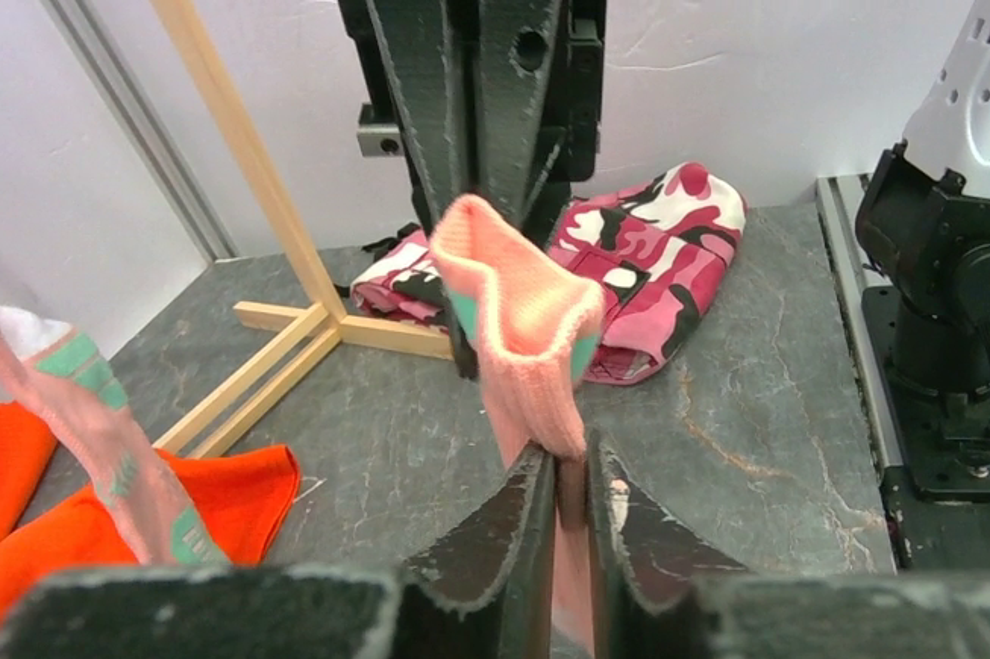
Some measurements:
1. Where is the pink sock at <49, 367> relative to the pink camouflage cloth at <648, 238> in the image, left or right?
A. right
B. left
B
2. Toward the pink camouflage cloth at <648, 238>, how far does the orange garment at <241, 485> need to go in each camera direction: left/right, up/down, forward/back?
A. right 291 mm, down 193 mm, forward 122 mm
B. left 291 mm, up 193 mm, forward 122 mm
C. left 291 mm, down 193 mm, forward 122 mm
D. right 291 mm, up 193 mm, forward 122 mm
D
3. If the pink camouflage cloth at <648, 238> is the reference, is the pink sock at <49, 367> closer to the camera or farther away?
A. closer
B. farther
A
